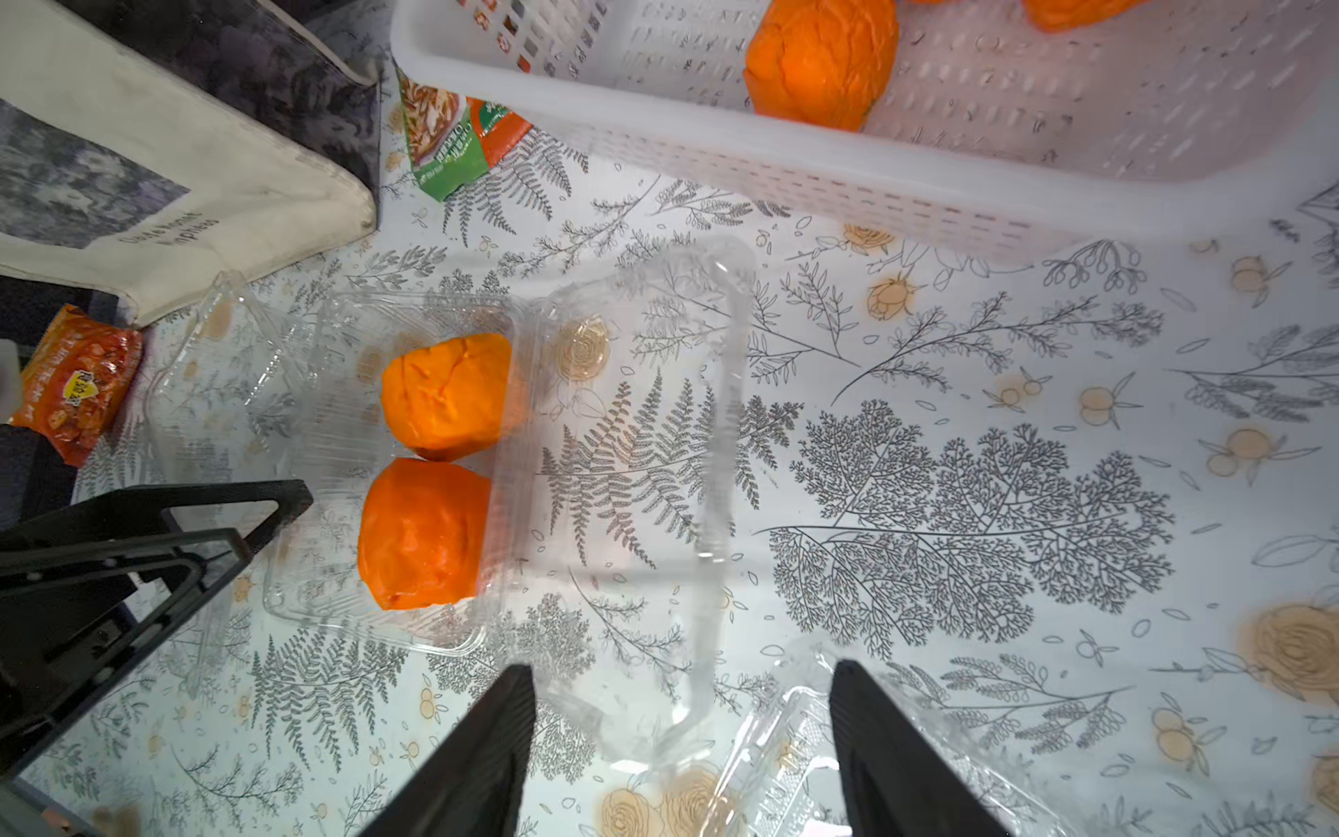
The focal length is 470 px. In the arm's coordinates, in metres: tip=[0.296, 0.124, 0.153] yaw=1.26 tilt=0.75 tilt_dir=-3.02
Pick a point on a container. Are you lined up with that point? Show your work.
Container: pixel (611, 466)
Going straight down, the gripper lands at: (784, 596)
Gap right in the picture ~ -0.095 m
Gap up in the picture ~ 0.061 m
Picture right, in the arm's axes = (cos(yaw), sin(yaw)) = (cos(1.26), sin(1.26)) = (0.306, 0.952)
Picture up, in the arm's axes = (-sin(yaw), cos(yaw)) = (-0.952, 0.306)
Move = gap right * picture right + gap up * picture up = -0.095 * (0.306, 0.952) + 0.061 * (-0.952, 0.306) = (-0.087, -0.072) m
New position = tip + move = (0.296, 0.124) + (-0.087, -0.072) = (0.209, 0.052) m
Length of the move = sqrt((-0.087)**2 + (-0.072)**2) = 0.113 m
Lined up (within 0.02 m)? 0.113 >= 0.02, so no
